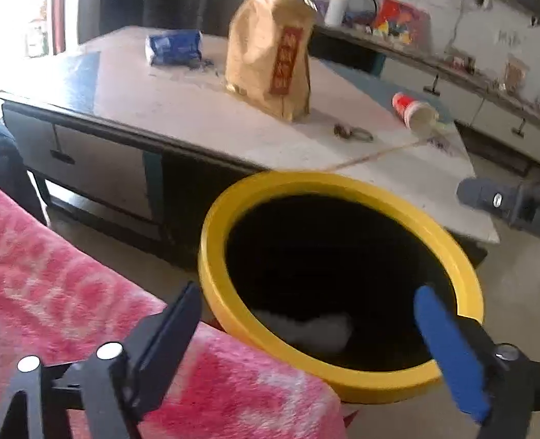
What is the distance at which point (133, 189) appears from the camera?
0.662 m

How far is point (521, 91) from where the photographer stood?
1.541 metres

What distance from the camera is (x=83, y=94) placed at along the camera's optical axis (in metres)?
0.613

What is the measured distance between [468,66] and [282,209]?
1.961 meters

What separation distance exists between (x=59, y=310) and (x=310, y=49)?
5.830 ft

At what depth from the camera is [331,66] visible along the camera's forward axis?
959mm

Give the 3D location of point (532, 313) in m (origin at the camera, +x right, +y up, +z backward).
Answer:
(1.050, -0.410, -0.923)

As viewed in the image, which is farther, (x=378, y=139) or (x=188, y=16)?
(x=188, y=16)

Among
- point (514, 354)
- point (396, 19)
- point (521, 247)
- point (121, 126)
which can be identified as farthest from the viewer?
point (396, 19)

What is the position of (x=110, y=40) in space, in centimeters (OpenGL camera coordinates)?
(-61.2, 63.7, -92.4)

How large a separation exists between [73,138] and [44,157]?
0.631 feet

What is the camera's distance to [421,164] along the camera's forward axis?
59.3 centimetres

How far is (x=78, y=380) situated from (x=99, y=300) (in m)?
0.112

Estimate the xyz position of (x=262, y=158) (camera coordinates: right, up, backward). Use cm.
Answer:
(-1.3, 9.9, -51.7)

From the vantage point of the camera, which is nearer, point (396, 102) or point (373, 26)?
point (396, 102)

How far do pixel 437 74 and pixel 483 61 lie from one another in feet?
1.797

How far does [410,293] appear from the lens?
0.343 meters

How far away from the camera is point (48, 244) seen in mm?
182

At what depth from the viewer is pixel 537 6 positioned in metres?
1.093

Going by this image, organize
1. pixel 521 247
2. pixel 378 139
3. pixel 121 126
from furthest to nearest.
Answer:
pixel 521 247 → pixel 378 139 → pixel 121 126

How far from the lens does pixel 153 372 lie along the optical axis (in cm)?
7.3

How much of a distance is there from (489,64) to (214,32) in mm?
1934

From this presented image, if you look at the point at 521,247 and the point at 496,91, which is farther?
the point at 496,91
